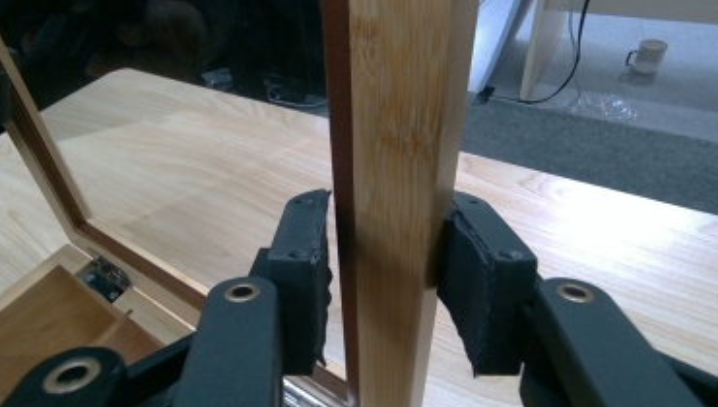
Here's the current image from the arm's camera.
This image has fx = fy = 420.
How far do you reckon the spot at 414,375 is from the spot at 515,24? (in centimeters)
Somewhere around 164.7 centimeters.
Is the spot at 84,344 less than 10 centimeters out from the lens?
No
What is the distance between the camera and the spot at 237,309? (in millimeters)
It's about 64 millimeters away.
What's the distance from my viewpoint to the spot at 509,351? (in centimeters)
I'd say 7.7 centimeters.
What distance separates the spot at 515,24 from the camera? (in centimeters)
Somewhere near 150.2 centimeters.
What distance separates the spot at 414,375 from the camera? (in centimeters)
I'd say 10.5 centimeters.
